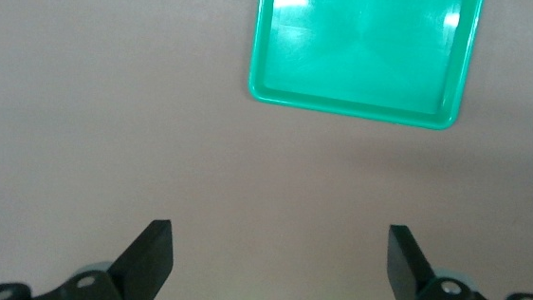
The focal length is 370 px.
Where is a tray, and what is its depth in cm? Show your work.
Location: (364, 35)
Endpoints: (257, 19), (472, 50)
Size in the image = √((472 - 257)² + (50 - 19)²) = 217 px
Real size ≈ 33.6 cm
Depth = focal length · real size / size in the image = 370 · 33.6 / 217 = 57.3 cm
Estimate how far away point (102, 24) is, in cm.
60.8
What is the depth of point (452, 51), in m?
0.58
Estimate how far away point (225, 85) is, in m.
0.62
